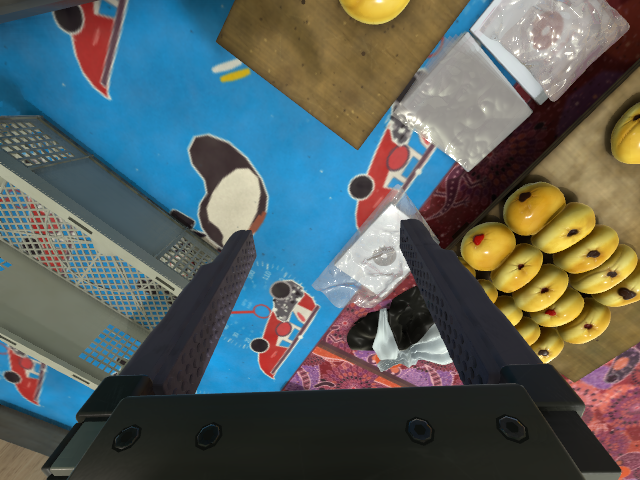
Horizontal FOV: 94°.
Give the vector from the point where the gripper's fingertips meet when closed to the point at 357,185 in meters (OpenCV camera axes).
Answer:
(0.059, -0.089, 0.329)

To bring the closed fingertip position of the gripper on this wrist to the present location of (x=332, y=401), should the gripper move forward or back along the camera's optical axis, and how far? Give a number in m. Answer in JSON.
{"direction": "back", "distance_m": 0.111}

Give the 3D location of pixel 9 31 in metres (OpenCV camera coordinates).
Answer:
(-0.431, -0.289, 0.417)

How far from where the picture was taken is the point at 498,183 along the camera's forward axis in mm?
489

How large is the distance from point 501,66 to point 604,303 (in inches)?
14.33

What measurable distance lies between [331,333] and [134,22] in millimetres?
610

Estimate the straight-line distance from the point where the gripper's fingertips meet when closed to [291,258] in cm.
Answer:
39.8

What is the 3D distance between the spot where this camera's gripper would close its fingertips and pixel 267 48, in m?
0.274

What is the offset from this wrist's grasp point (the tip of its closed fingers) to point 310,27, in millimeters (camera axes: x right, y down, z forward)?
(-14, -227, 154)

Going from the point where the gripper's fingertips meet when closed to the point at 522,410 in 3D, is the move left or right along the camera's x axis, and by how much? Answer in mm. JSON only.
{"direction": "right", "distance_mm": 32}

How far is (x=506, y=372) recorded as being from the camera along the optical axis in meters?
0.071

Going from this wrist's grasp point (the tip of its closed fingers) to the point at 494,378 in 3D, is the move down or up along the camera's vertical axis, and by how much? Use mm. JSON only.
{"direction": "down", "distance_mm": 34}

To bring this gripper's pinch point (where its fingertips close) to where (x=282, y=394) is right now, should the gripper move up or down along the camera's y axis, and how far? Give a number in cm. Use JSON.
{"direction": "down", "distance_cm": 3.2}

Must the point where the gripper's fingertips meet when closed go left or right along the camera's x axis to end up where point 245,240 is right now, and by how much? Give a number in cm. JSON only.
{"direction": "left", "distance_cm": 4.2}

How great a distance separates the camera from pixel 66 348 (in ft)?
1.713

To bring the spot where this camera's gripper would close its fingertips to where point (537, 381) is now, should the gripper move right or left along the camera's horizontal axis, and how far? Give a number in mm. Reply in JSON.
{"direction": "right", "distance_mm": 45}

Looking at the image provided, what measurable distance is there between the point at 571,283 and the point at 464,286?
0.455 metres

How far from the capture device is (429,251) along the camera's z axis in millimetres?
126

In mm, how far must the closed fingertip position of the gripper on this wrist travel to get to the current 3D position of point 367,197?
353

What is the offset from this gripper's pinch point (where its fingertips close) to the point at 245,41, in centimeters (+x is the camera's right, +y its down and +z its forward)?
(-8.5, -21.7, 16.2)
